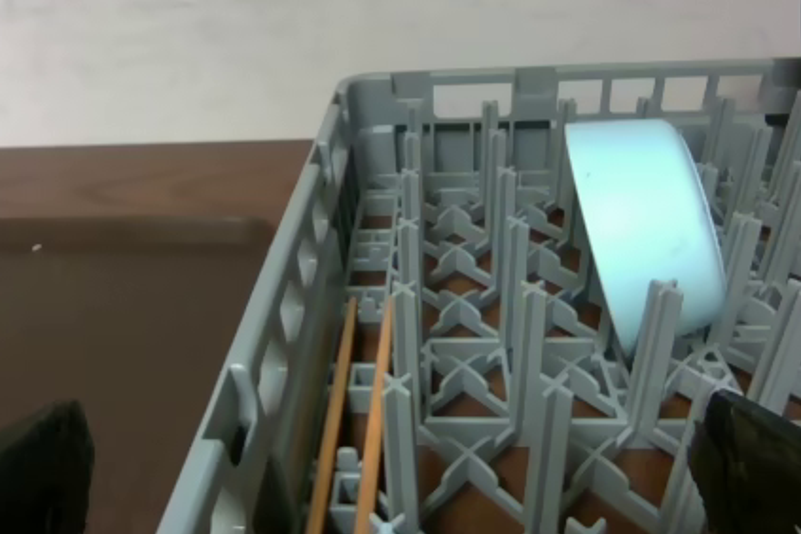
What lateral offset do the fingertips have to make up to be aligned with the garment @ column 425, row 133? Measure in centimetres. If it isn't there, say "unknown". unknown
